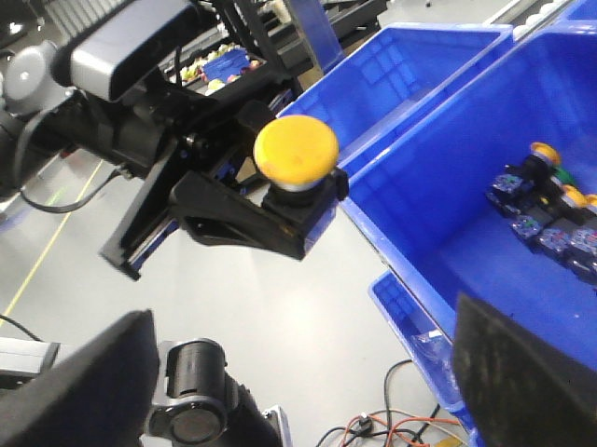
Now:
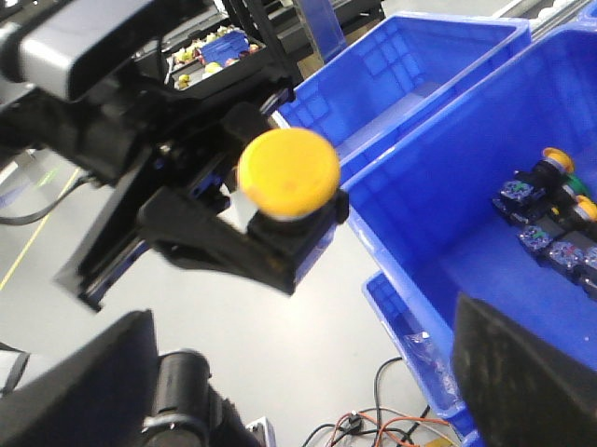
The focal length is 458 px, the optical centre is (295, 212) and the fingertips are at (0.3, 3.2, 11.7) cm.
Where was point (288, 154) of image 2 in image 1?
[295, 134]
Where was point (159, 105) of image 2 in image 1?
[183, 104]
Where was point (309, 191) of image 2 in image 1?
[313, 164]
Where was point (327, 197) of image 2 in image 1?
[328, 169]
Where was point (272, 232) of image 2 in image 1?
[283, 205]
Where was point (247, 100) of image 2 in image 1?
[257, 98]
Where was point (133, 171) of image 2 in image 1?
[163, 160]
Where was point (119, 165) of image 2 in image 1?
[151, 155]
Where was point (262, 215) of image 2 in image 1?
[274, 188]
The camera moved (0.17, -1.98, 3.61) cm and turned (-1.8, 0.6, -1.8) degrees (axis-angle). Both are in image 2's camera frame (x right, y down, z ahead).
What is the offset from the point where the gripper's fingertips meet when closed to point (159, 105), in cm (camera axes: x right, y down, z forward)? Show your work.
In image 1: (183, 104)
Lens distortion: small
Corrected for the turn = (183, 104) rotated by (1.8, -0.6, 1.8) degrees = (181, 85)
Shift in x = 181 - 159 = 22 px
Pixels from centre = 181 - 295 = -114 px
Depth = (focal length * move right - pixels from centre * move ahead) / shift = (458 * 0.17 - (-114) * 3.61) / 22 = (77.86 - (-411.54)) / 22 = 489.4 / 22 = 22.2 cm
Right of the camera = (x - centre x) * depth / focal length = (159 - 295) * 22.2 / 458 = -6.6 cm
Down from the camera = (y - centre y) * depth / focal length = (105 - 212) * 22.2 / 458 = -5.2 cm
From the fingertips = (right, down, depth) - fingertips = (-6.6, -5.2, 22.2) - (0.3, 3.2, 11.7) = (-6.9, -8.4, 10.5) cm
Between the fingers? no
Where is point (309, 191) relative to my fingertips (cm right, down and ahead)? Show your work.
In image 1: (313, 164)
Lens distortion: small
Corrected for the turn = (313, 164) rotated by (1.8, -0.6, 1.8) degrees = (310, 150)
Shift in y = 150 - 191 = -41 px
Pixels from centre = 150 - 212 = -62 px
Depth = (focal length * move down - pixels from centre * move ahead) / shift = (458 * (-1.98) - (-62) * 3.61) / (-41) = (-906.84 - (-223.82)) / (-41) = -683.02 / (-41) = 16.7 cm
Right of the camera = (x - centre x) * depth / focal length = (309 - 295) * 16.7 / 458 = 0.5 cm
Down from the camera = (y - centre y) * depth / focal length = (191 - 212) * 16.7 / 458 = -0.8 cm
From the fingertips = (right, down, depth) - fingertips = (0.5, -0.8, 16.7) - (0.3, 3.2, 11.7) = (0.2, -4.0, 5.0) cm
Between the fingers? no
